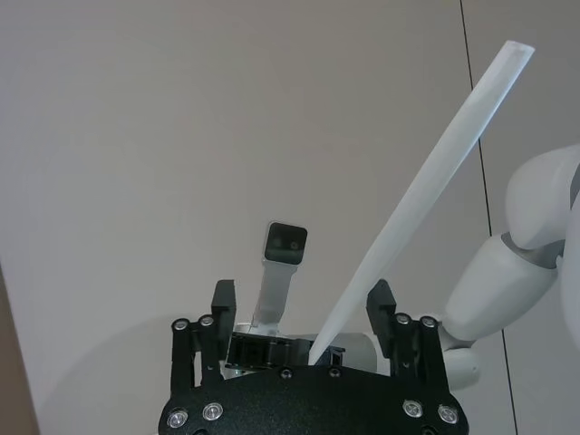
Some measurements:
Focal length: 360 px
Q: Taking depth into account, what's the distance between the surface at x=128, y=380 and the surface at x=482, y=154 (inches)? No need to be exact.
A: about 38 in
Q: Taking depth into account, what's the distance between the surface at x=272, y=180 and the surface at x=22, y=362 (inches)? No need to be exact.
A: about 23 in
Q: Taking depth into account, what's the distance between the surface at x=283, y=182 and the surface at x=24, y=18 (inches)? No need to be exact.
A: about 23 in
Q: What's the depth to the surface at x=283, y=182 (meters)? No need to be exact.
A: about 0.77 m
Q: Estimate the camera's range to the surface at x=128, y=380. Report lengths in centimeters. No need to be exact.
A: about 72 cm
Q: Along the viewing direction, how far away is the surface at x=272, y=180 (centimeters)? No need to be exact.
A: about 77 cm
